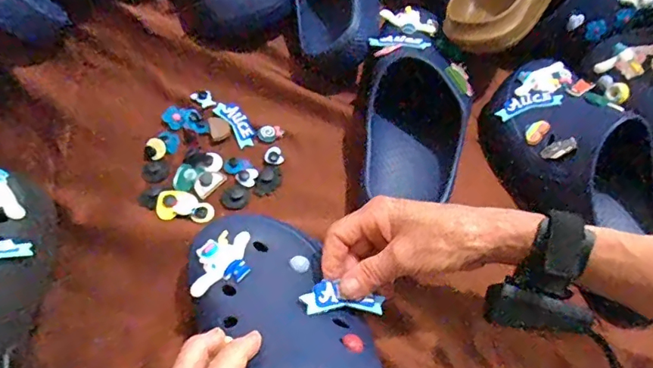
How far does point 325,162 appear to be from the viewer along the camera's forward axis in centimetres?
49.3

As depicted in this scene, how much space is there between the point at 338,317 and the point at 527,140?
254 millimetres

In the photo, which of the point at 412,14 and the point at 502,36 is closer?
the point at 502,36

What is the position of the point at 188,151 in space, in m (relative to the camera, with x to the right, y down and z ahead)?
(-0.136, -0.031, 0.501)

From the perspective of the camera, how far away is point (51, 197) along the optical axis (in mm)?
472

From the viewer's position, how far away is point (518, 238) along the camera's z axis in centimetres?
31.0

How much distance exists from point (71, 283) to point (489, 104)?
435mm

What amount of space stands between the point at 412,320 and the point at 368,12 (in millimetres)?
332

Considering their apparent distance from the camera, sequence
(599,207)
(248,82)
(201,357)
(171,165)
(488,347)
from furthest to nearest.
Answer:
(248,82) → (171,165) → (599,207) → (488,347) → (201,357)

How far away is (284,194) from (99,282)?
174 millimetres

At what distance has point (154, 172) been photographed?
1.601 ft

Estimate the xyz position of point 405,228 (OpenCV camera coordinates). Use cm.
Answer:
(5.5, 3.1, 33.1)

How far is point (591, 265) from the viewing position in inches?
11.85

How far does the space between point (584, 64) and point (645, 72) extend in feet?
0.307

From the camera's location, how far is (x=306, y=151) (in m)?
0.501

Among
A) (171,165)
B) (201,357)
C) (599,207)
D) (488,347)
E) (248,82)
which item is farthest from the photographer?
(248,82)

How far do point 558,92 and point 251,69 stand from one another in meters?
0.333

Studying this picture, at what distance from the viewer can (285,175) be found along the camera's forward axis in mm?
490

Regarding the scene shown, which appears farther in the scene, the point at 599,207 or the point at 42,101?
the point at 42,101

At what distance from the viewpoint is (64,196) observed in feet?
1.550

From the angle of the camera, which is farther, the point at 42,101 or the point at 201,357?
the point at 42,101

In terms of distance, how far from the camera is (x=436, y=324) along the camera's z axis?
1.326 feet

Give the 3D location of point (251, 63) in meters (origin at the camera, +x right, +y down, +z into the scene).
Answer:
(-0.084, -0.138, 0.572)
